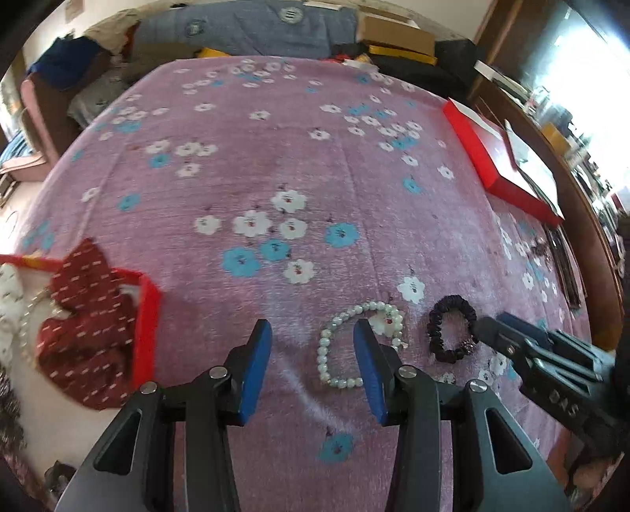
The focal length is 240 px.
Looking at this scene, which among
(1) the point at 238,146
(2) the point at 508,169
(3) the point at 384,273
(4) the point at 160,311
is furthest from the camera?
(2) the point at 508,169

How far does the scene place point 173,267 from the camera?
15.0 cm

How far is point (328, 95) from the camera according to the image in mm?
290

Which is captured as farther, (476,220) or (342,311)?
(476,220)

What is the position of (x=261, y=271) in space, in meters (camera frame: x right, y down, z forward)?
(-0.035, 0.005, 0.161)

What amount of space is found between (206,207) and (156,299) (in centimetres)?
8.2

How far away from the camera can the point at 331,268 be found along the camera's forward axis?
0.564ft

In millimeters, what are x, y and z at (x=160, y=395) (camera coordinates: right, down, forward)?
(-53, 46, 62)

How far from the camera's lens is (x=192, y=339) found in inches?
5.23

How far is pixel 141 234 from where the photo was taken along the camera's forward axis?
155 millimetres

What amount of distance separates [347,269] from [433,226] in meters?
0.105

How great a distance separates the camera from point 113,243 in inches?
5.76

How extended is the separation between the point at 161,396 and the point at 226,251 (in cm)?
11.5

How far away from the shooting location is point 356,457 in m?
0.117

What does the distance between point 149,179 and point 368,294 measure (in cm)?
21.7

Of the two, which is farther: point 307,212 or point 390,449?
point 307,212

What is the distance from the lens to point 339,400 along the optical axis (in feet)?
0.436

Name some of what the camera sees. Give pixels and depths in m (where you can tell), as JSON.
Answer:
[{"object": "white bead bracelet", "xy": [324, 351]}, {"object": "purple flowered bedspread", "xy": [315, 176], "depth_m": 0.208}, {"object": "red tray", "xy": [147, 326], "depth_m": 0.114}]
